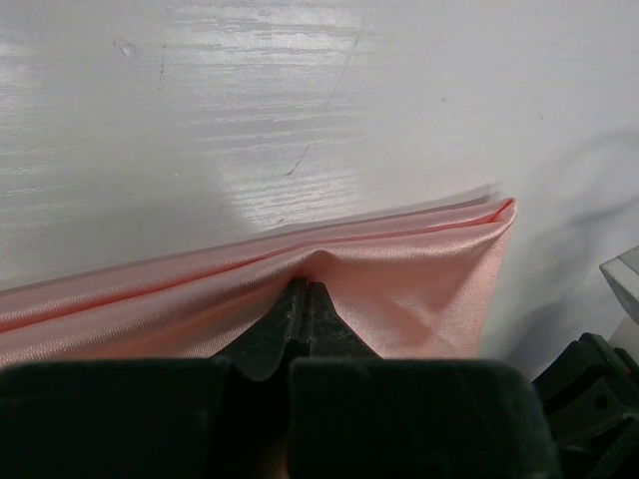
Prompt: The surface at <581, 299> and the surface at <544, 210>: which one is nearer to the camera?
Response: The surface at <544, 210>.

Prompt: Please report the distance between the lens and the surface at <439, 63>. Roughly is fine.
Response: 139 millimetres.

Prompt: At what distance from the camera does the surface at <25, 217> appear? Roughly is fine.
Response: 99 millimetres.

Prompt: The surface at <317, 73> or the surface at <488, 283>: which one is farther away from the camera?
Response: The surface at <488, 283>.

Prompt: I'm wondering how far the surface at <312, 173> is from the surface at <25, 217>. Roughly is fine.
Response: 82 millimetres.

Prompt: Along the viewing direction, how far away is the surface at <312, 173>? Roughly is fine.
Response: 133 millimetres.

